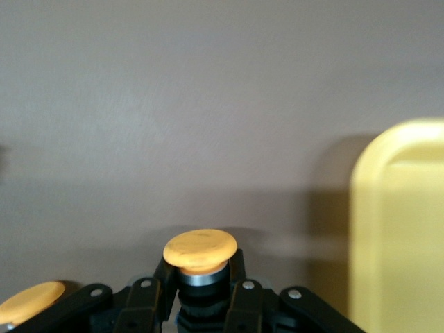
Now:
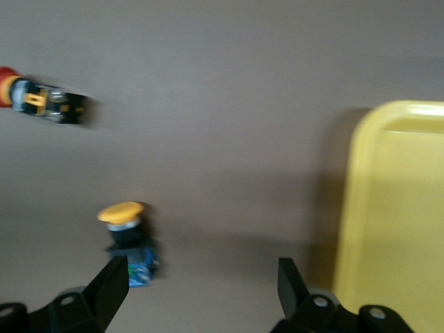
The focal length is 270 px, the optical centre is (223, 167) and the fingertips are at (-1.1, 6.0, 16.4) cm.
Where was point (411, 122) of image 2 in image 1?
[424, 151]
